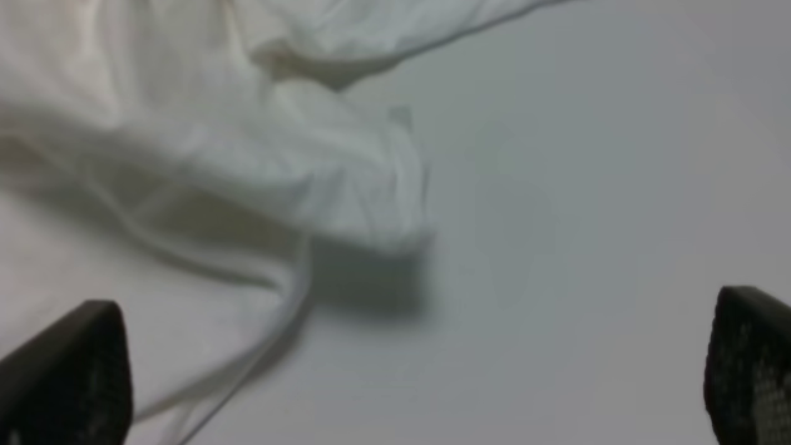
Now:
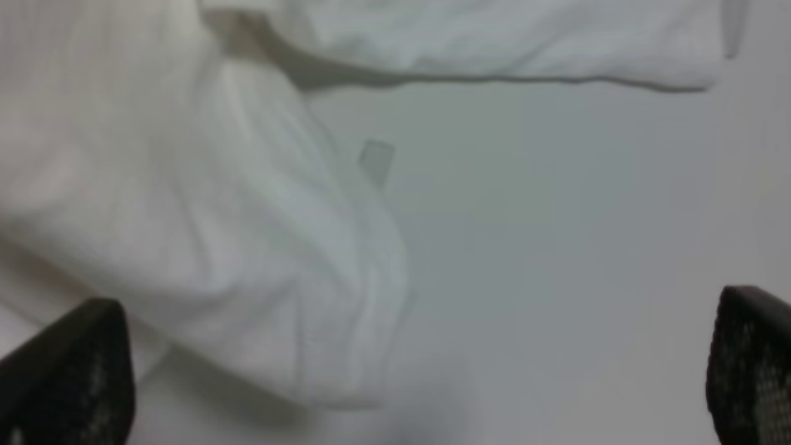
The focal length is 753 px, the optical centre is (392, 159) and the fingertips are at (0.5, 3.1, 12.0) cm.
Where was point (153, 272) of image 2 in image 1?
[258, 175]
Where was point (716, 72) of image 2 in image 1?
out of view
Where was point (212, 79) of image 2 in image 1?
[269, 93]
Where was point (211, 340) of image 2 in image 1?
[310, 215]
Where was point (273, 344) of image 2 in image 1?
[347, 210]
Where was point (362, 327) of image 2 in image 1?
[400, 187]
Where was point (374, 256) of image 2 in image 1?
[397, 150]
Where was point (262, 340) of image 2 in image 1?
[340, 209]
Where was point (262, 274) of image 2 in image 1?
[322, 166]
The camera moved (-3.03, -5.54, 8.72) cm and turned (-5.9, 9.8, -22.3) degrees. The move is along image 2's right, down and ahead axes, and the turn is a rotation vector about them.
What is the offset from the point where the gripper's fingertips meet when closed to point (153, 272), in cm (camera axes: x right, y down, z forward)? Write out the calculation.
Same point in image 1: (258, 175)
Lens distortion: small
Corrected for the turn = (258, 175) rotated by (5.9, -9.8, 22.3) degrees = (141, 17)
Shift in y = 17 − 272 = -255 px
Pixels from centre = 17 − 159 = -142 px
Depth = (focal length × move down − pixels from centre × move ahead) ÷ shift = (753 × (-5.54) − (-142) × 8.72) ÷ (-255) = (-4171.62 − (-1238.24)) ÷ (-255) = -2933.38 ÷ (-255) = 11.5 cm
Right of the camera = (x − centre x) × depth ÷ focal length = (153 − 392) × 11.5 ÷ 753 = -3.7 cm
Down from the camera = (y − centre y) × depth ÷ focal length = (272 − 159) × 11.5 ÷ 753 = 1.7 cm
Offset = (right, down, depth) − fingertips = (-3.7, 1.7, 11.5) − (0.5, 3.1, 12.0) = (-4.2, -1.4, -0.5) cm
Between the fingers? maybe
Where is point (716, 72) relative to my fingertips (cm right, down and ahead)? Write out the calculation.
Same point in image 1: out of view, so can't triangulate
Depth ≈ 25.2 cm
Right of the camera = (x − centre x) × depth ÷ focal length = (716 − 392) × 25.2 ÷ 753 = 10.8 cm
Down from the camera = (y − centre y) × depth ÷ focal length = (72 − 159) × 25.2 ÷ 753 = -2.9 cm
Offset = (right, down, depth) − fingertips = (10.8, -2.9, 25.2) − (0.5, 3.1, 12.0) = (10.3, -6.0, 13.2) cm
Between the fingers? no
